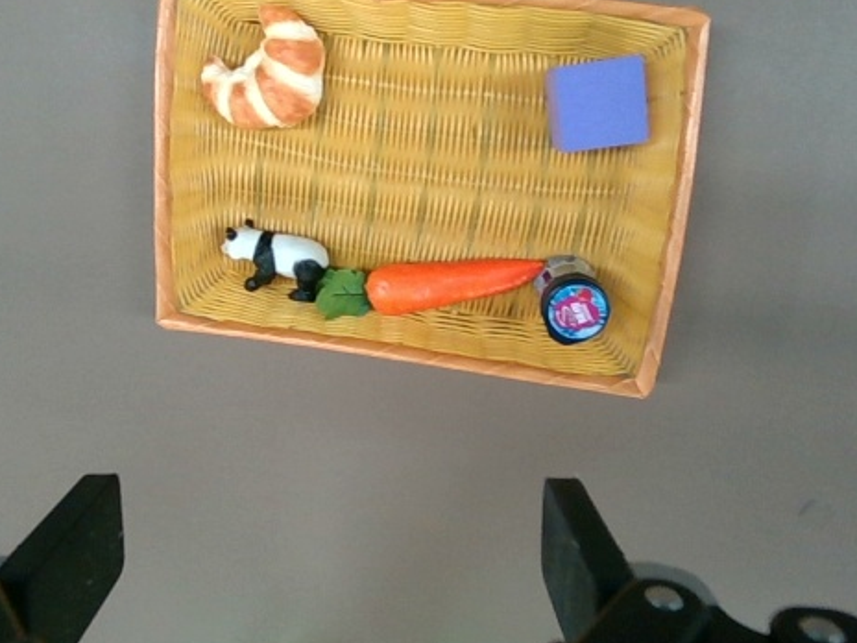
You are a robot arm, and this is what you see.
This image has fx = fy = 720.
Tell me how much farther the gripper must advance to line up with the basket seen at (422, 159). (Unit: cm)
~43.5 cm
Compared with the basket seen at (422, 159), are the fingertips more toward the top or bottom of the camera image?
bottom
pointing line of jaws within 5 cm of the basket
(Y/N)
N
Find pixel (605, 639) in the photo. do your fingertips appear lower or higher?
higher
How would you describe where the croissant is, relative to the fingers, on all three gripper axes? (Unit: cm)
7.1 cm to the left, 14.7 cm up and 39.4 cm forward
